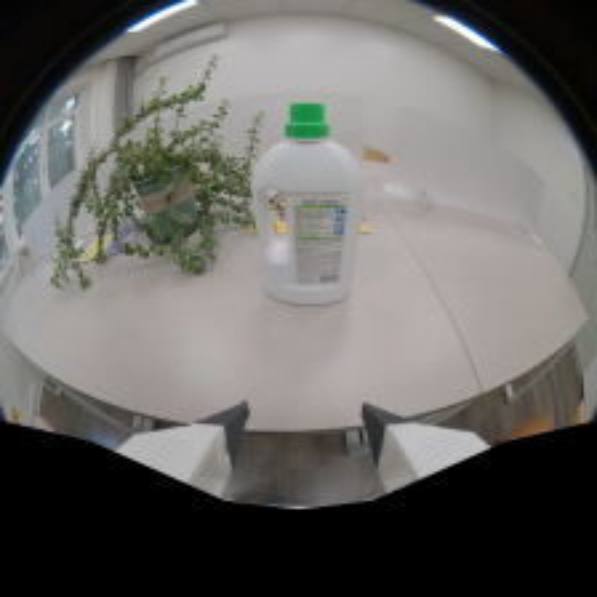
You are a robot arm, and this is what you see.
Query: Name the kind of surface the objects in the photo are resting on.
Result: a pale tabletop
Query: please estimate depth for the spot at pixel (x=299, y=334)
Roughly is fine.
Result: It's 30 centimeters away.
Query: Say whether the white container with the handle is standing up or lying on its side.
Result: standing upright
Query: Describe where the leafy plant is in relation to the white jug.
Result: The leafy plant is to the left of the white jug.
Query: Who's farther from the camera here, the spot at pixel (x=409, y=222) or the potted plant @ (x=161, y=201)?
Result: the spot at pixel (x=409, y=222)
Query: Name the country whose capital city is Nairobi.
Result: Kenya
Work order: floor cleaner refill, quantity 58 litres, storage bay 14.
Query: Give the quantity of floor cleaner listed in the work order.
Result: 58 litres
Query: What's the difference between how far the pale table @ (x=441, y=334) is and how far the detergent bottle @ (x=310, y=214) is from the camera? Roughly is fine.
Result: Something like 5 centimeters.
